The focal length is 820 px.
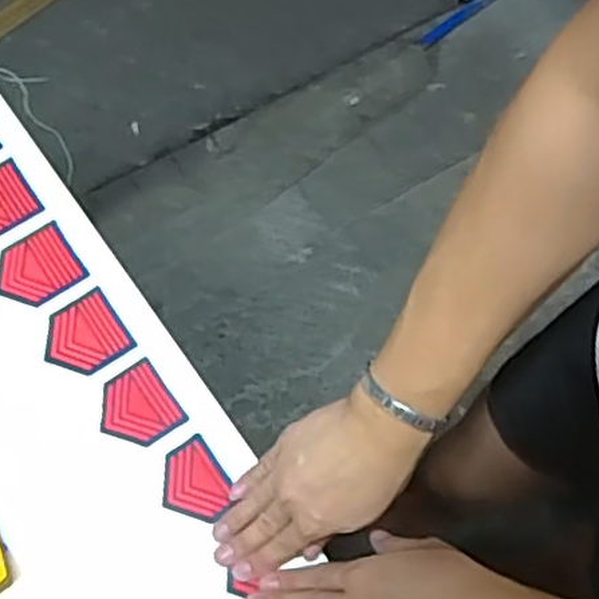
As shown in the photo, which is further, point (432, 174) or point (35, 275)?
point (432, 174)

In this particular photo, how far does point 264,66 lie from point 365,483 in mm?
1376

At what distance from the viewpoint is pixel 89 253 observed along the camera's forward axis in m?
0.681

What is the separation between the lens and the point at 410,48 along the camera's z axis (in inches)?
65.99

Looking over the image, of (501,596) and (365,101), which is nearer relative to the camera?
(501,596)

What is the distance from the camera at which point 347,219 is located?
5.097ft

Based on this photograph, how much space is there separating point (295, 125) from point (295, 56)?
0.822ft

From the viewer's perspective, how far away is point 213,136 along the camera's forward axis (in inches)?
62.17

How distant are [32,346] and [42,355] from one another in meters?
0.011

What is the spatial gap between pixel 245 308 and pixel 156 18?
0.717 meters

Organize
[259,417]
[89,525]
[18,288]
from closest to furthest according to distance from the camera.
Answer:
1. [89,525]
2. [18,288]
3. [259,417]

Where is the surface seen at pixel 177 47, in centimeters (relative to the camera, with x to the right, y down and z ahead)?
(-26.0, -53.3, 173.1)

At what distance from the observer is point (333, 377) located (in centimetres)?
141.7

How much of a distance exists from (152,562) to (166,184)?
3.397ft

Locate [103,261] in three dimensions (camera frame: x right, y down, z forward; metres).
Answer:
(-0.165, -0.032, 0.679)

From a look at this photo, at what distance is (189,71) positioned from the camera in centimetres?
170.1

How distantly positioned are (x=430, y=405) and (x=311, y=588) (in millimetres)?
175

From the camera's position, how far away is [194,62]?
172.2 cm

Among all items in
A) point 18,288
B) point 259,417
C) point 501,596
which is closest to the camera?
point 501,596

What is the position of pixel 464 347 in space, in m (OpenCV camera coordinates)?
(0.090, 0.027, 0.461)

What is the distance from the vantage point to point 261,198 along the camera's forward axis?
1.536m

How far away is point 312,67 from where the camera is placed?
1773mm

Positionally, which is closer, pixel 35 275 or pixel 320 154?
pixel 35 275
